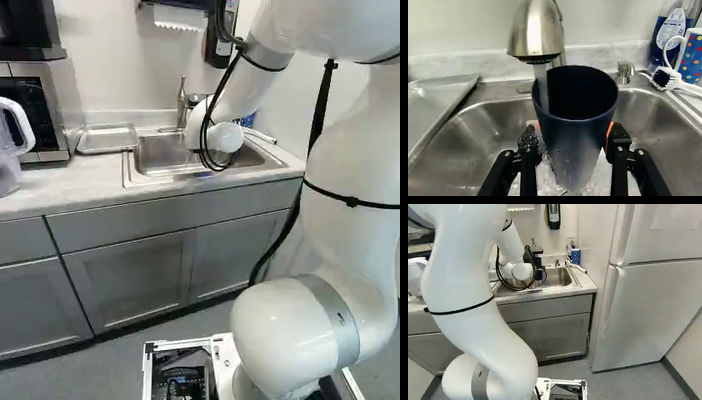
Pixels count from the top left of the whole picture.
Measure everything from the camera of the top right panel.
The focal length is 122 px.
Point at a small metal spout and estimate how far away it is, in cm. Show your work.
Pixel: (624, 72)
Edges: (626, 85), (626, 61)
Size in pixels = 85 - 61 = 24 px
Actual size ≈ 6.9 cm
Depth = focal length * actual size / size in pixels = 122 * 6.9 / 24 = 35.1 cm
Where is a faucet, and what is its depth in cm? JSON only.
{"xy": [535, 30], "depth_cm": 10.0}
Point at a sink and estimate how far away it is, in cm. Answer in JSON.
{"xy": [492, 128], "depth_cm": 35.1}
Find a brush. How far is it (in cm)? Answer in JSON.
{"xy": [666, 78], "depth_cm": 31.3}
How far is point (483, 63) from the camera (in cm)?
38.7
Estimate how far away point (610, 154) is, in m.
0.13
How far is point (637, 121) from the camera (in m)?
0.38
